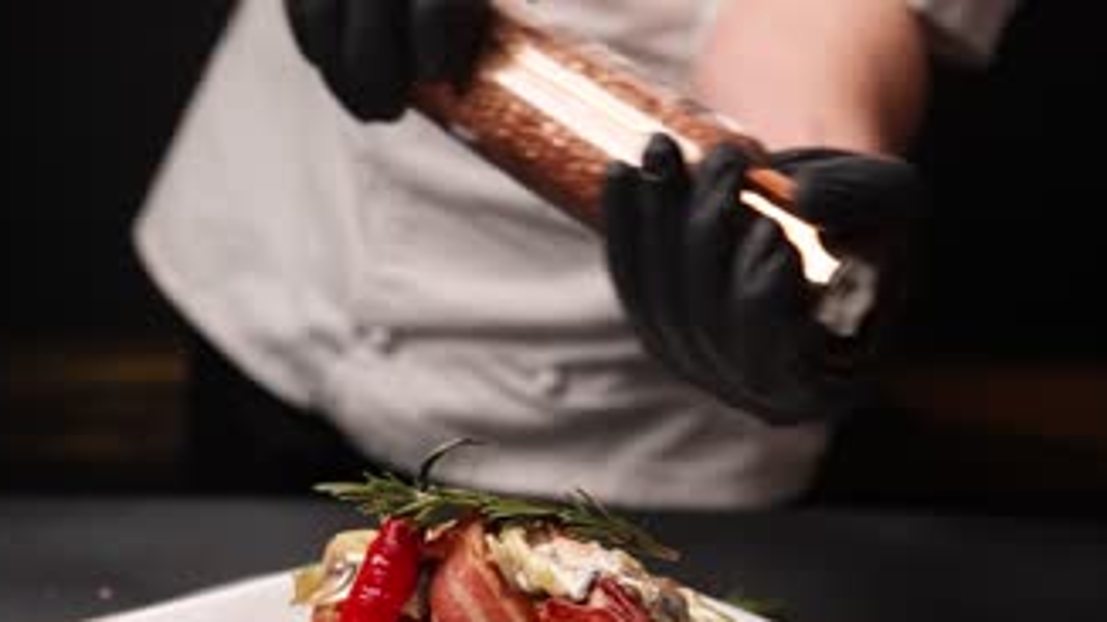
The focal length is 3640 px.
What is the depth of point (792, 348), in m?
1.19
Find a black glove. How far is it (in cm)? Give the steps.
Location: (745, 270)
Opposite edges: (606, 222), (870, 334)
Size in pixels = √((870 - 606)² + (334 - 222)²) = 287 px
Actual size ≈ 9.5 cm
Distance from the camera = focal length · actual size / size in pixels = 3640 · 9.5 / 287 = 120.5 cm
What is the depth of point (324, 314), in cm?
152.0
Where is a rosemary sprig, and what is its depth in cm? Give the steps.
Location: (490, 508)
Opposite edges: (320, 484), (674, 552)
Size in pixels = √((674 - 320)² + (552 - 484)²) = 360 px
Actual size ≈ 10.3 cm
Distance from the camera = focal length · actual size / size in pixels = 3640 · 10.3 / 360 = 104.1 cm
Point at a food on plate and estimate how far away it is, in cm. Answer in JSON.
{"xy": [551, 616], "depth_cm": 100.9}
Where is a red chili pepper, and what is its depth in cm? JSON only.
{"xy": [382, 589], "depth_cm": 102.7}
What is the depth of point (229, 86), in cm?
161.1
